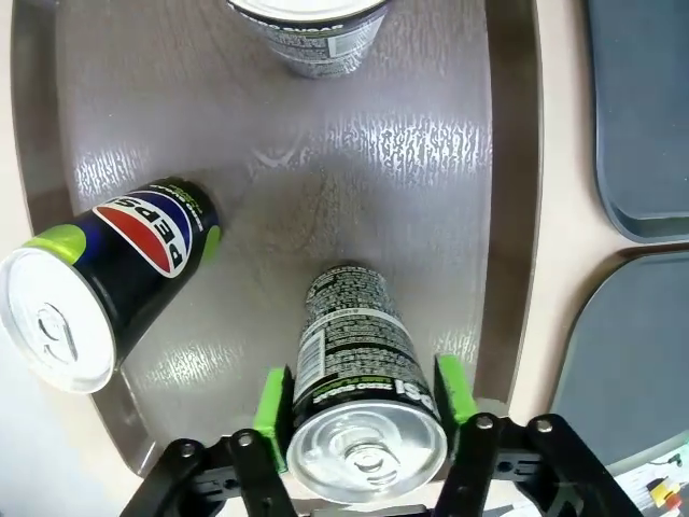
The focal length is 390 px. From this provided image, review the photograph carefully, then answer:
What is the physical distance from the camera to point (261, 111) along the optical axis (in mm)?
180

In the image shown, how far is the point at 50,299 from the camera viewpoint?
91mm

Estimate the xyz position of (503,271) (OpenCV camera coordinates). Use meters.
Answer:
(0.089, -0.004, 0.215)

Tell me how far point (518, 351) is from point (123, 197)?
0.224 metres

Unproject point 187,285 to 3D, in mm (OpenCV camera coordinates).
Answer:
(-97, 5, 217)

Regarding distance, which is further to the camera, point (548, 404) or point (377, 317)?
point (548, 404)

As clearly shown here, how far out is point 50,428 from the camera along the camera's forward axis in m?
0.272

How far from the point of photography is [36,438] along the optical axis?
0.922 ft

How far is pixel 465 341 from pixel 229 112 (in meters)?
0.195

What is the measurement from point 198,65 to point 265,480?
7.38 inches

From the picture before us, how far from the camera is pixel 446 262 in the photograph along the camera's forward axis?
21.9cm

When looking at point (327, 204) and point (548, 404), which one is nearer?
point (327, 204)

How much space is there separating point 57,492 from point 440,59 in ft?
1.876

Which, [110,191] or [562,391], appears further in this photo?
[562,391]

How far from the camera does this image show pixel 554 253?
8.76 inches

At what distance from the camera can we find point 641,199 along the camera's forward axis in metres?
0.209

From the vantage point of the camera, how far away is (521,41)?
0.514 feet
